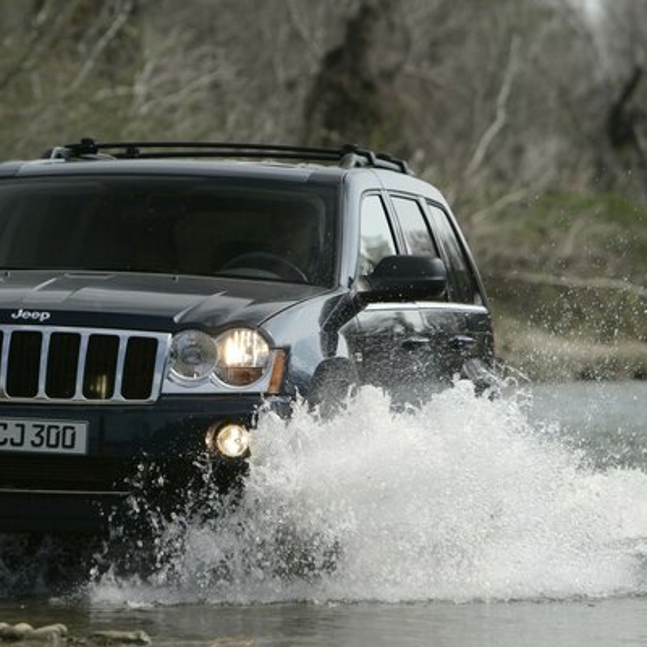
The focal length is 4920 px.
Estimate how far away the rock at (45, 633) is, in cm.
1460.2
